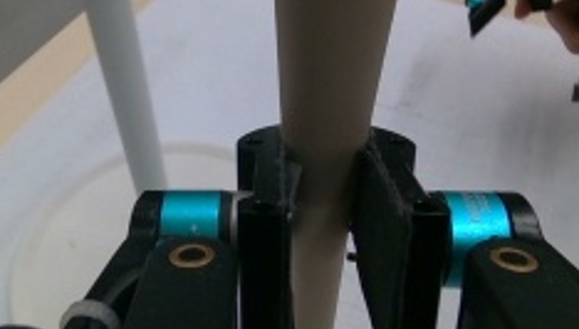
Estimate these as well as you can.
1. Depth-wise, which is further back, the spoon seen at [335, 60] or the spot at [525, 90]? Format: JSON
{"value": "spot at [525, 90]"}
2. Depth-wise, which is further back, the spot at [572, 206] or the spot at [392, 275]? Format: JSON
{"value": "spot at [572, 206]"}
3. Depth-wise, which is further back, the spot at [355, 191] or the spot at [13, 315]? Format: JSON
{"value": "spot at [13, 315]"}
